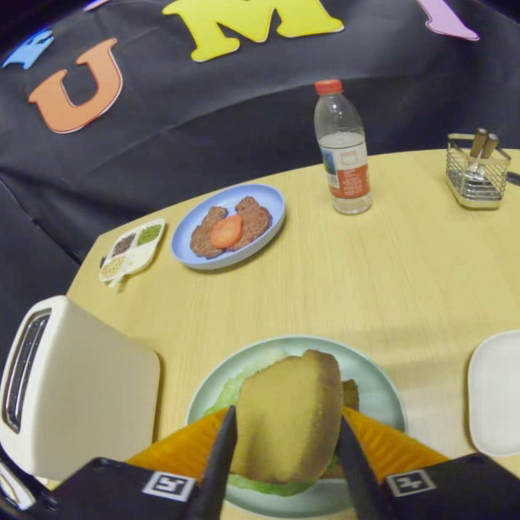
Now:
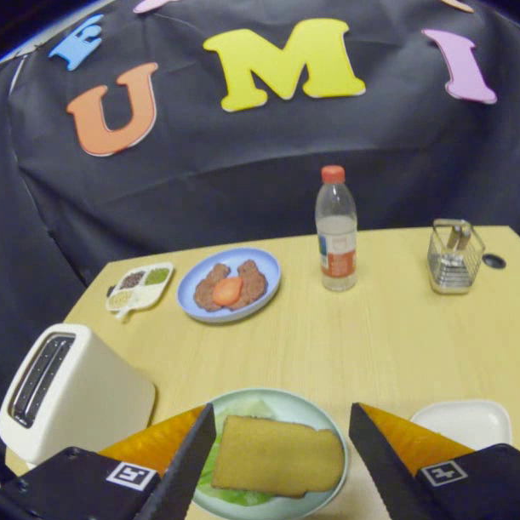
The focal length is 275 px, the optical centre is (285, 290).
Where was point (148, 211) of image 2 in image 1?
[131, 173]
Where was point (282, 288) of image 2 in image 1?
[290, 219]
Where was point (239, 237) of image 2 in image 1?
[233, 180]
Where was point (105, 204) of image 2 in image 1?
[86, 177]
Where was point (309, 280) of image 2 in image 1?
[319, 207]
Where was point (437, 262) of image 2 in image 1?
[460, 177]
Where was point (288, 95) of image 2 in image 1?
[261, 38]
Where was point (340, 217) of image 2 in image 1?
[345, 133]
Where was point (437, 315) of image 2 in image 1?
[471, 231]
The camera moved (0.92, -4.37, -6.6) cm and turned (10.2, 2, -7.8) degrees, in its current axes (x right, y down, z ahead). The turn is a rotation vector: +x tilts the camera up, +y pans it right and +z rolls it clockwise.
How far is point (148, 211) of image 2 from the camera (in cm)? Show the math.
Match in image 1: (131, 173)
Lens distortion: too large to triangulate
Estimated depth ~ 71.1 cm
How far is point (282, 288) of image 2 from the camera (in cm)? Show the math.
Match in image 1: (290, 219)
Lens distortion: too large to triangulate
Estimated depth ~ 51.0 cm
